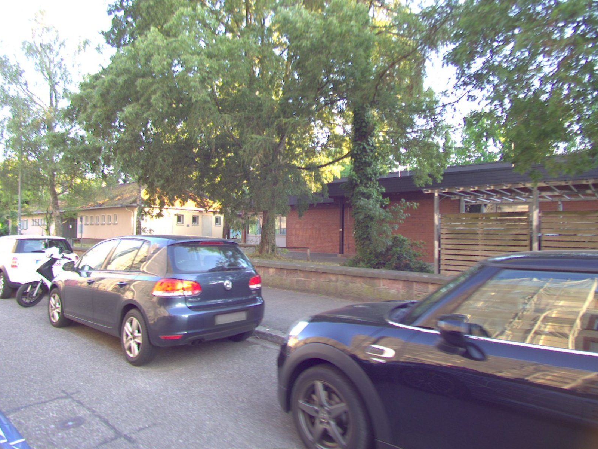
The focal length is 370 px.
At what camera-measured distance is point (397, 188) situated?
17.4m

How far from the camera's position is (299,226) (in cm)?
2599

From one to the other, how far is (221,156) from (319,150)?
10.7 meters

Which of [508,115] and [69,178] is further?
[69,178]

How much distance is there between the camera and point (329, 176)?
21.3m

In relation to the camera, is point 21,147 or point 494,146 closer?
point 21,147

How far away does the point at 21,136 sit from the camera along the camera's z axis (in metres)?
19.6

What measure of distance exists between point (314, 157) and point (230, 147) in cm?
886

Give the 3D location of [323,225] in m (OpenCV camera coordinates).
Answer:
(1.62, 0.04, 24.71)

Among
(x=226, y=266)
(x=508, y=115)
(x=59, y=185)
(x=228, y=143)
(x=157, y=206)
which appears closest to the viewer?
(x=226, y=266)

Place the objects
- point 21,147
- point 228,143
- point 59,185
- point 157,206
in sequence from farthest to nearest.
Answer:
1. point 59,185
2. point 21,147
3. point 157,206
4. point 228,143

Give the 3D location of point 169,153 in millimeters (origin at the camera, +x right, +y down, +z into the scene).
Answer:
(-3633, -1923, 10255)

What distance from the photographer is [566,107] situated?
5.04 meters

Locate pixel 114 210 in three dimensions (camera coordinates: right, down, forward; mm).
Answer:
(-15798, -1150, 31194)

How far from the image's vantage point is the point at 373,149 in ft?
39.8

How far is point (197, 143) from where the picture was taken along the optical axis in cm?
1081

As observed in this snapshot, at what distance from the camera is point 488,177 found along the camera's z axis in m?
15.1

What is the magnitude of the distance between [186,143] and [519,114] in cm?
863

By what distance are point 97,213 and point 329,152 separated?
2340cm

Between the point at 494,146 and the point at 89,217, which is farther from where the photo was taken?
the point at 494,146

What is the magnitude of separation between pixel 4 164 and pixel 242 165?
18.0 meters

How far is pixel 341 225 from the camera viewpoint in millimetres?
23878

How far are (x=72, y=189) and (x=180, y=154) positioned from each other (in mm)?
18542
